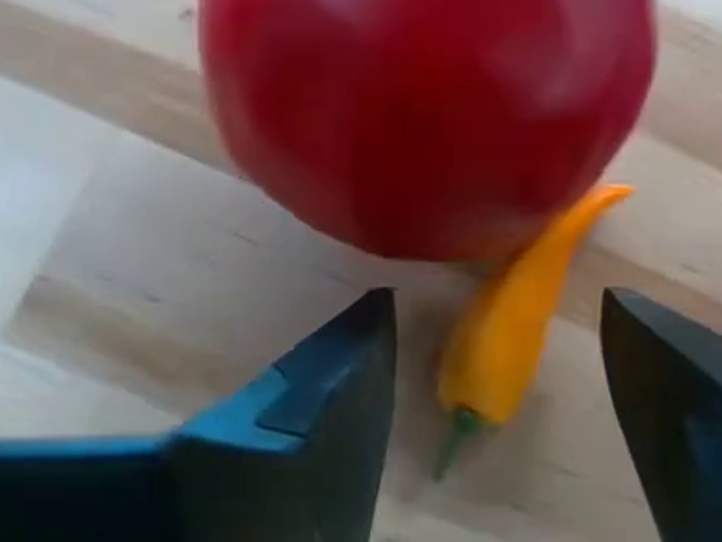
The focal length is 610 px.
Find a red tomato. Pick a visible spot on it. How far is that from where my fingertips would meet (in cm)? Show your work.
Where the fingertips would meet: pixel (511, 315), depth: about 10.9 cm
Red tomato: pixel (427, 60), depth: about 6.6 cm
Ahead = object depth - fingertip depth = 6.6 - 10.9 = -4.3 cm
Right of the fingertips: about -1.3 cm
Down from the fingertips: about -3.5 cm
Distance = sqrt(ahead^2 + right^2 + down^2) = sqrt((-4.3)^2 + (-1.3)^2 + (-3.5)^2) = 5.7 cm
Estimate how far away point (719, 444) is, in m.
0.069
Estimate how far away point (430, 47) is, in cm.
6.6
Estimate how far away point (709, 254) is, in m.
0.130
